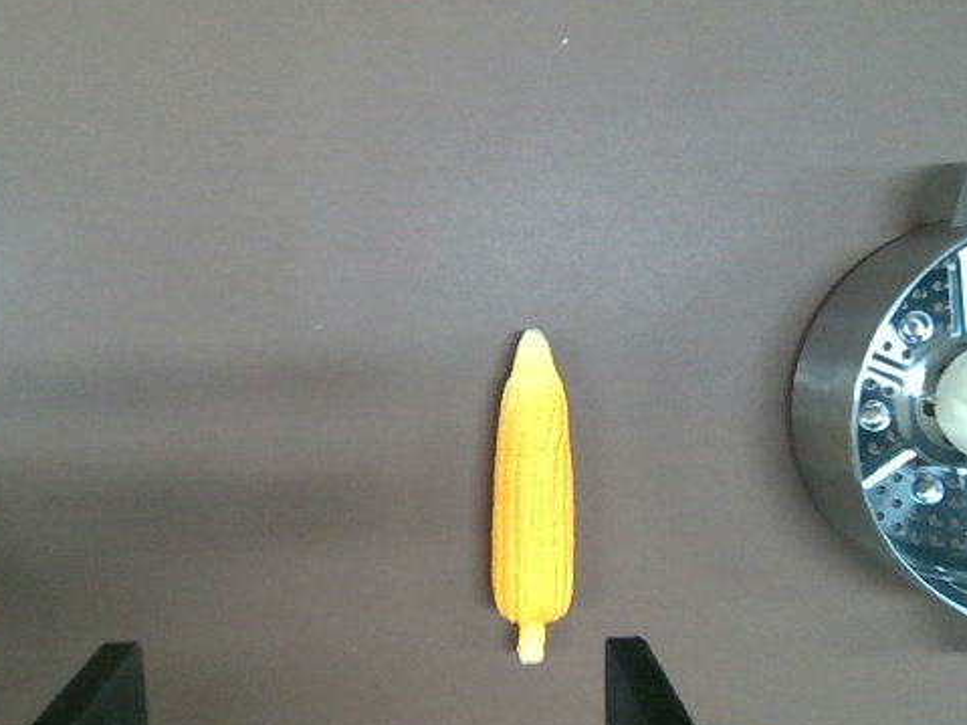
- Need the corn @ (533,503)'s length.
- ~210 millimeters
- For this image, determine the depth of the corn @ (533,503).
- ~470 millimeters
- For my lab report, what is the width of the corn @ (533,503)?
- ~48 millimeters
